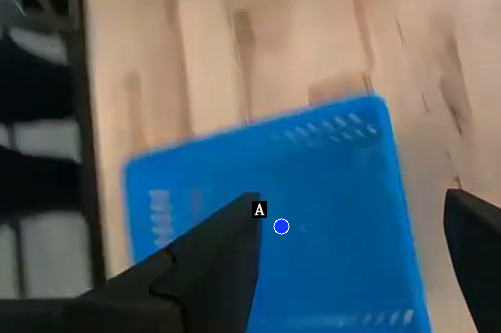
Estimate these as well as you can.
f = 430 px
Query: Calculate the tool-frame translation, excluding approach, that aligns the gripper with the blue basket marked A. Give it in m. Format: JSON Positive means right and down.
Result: {"right_m": -0.032, "down_m": 0.086}
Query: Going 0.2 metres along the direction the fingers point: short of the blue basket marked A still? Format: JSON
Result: {"answer": false}
